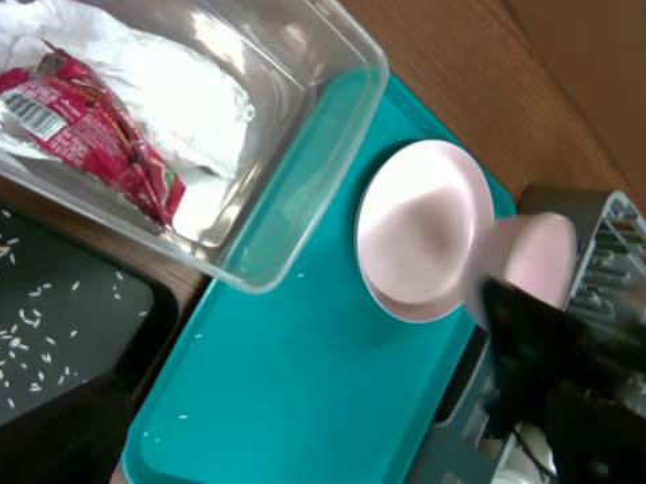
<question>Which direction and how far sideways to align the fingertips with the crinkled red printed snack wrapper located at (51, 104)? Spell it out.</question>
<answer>left: sixteen centimetres</answer>
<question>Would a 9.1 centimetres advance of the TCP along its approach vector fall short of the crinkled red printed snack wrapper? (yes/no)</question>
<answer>yes</answer>
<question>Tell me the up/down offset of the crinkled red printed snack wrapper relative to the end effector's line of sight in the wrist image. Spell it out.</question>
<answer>up: four centimetres</answer>
